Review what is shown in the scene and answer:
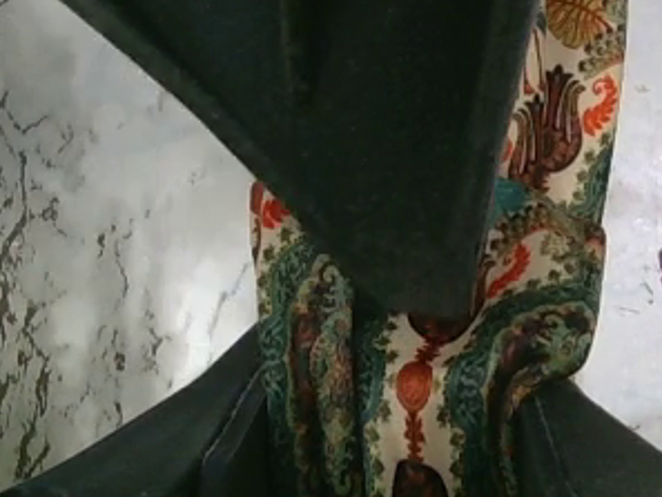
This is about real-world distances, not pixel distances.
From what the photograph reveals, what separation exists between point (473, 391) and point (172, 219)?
0.076 m

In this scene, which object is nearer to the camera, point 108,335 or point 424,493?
point 424,493

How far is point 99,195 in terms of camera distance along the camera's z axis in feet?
0.538

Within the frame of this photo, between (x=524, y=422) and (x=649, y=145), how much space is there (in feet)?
0.239

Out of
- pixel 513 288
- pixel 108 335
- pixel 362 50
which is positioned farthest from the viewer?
pixel 108 335

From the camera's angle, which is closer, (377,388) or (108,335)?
(377,388)

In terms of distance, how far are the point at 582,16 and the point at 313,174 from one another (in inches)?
1.99

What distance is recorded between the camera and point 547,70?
0.126m

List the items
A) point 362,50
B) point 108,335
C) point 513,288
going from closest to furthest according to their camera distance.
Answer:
point 362,50 → point 513,288 → point 108,335

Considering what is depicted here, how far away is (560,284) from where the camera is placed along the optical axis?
0.113 metres

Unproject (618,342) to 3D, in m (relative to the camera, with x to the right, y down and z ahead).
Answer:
(0.051, 0.017, 0.152)

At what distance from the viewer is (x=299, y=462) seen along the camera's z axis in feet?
0.354

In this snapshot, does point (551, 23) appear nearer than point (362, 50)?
No

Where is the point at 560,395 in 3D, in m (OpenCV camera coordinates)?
(0.029, 0.018, 0.107)

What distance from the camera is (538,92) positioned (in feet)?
0.416

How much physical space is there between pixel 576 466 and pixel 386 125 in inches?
1.63

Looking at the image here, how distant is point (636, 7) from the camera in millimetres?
154

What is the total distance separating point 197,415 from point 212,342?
0.062m

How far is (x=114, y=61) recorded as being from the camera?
16.4 centimetres

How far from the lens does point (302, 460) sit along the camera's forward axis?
10.8 centimetres

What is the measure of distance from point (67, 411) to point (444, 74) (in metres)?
0.104

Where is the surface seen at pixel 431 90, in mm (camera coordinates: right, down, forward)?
(11, -17, 92)

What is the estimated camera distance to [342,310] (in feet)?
0.364
